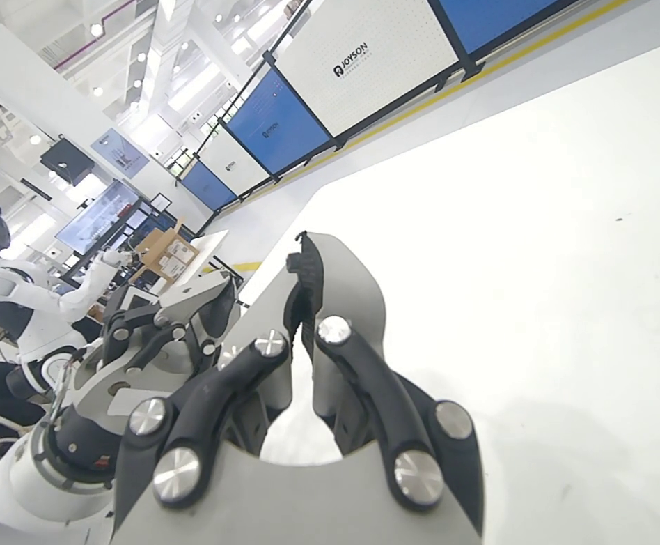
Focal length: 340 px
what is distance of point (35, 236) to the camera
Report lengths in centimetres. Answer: 452.5
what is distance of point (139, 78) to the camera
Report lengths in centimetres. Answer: 550.7
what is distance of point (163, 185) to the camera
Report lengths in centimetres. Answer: 483.1
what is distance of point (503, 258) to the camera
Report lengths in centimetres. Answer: 27.4
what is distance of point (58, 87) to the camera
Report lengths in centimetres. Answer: 395.9
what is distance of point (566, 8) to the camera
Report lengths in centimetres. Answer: 169.0
